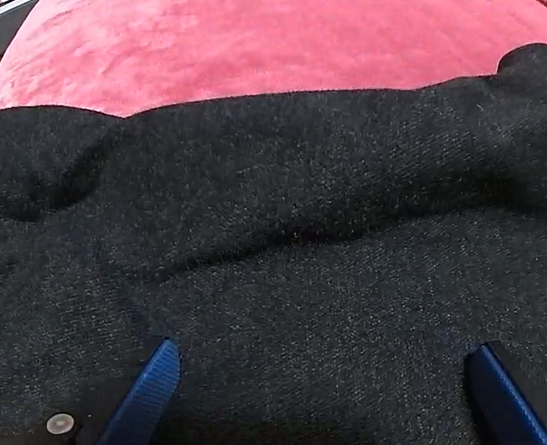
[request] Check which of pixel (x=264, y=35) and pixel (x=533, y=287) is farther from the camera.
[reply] Pixel (x=264, y=35)
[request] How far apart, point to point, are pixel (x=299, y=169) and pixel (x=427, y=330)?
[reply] 0.065 meters
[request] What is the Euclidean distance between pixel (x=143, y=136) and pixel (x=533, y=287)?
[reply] 0.149 meters
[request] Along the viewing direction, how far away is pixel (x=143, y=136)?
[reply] 0.141 meters
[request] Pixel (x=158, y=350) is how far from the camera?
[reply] 0.101 meters
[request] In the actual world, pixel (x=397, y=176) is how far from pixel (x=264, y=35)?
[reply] 0.170 meters
